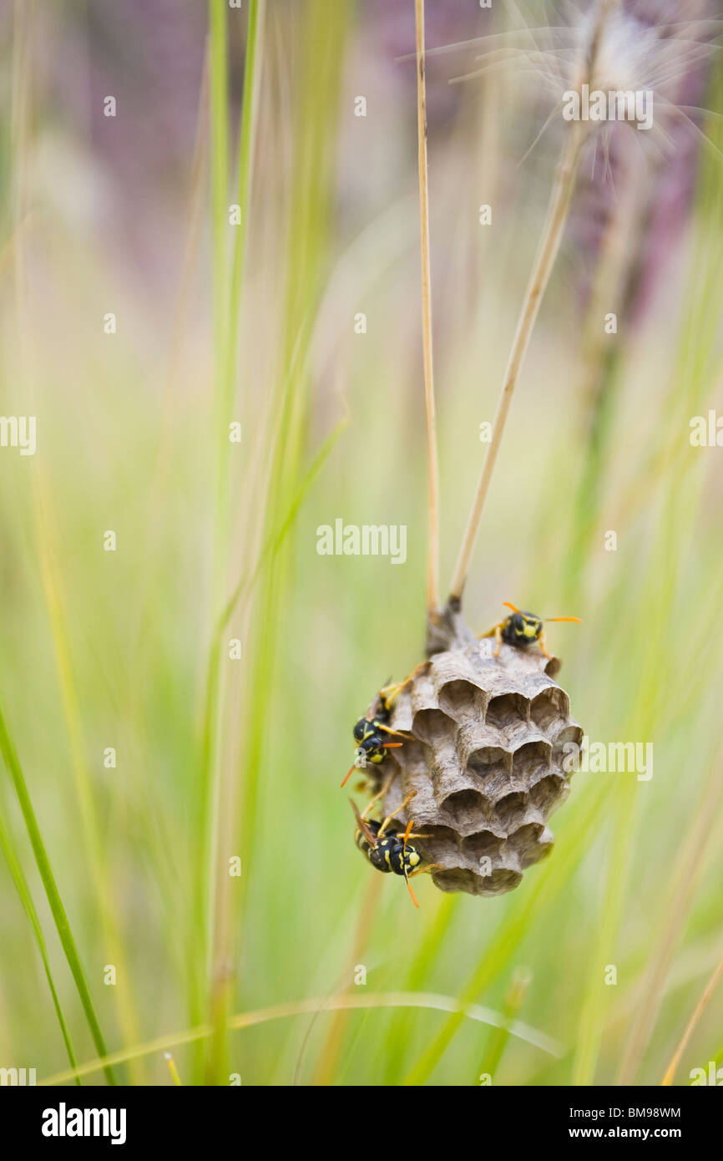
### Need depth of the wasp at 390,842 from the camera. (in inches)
4.3 inches

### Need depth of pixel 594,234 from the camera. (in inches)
5.9 inches

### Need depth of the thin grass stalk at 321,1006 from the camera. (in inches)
5.0 inches

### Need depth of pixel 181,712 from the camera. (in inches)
7.4 inches

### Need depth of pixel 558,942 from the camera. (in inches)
7.0 inches

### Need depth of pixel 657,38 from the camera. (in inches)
5.4 inches

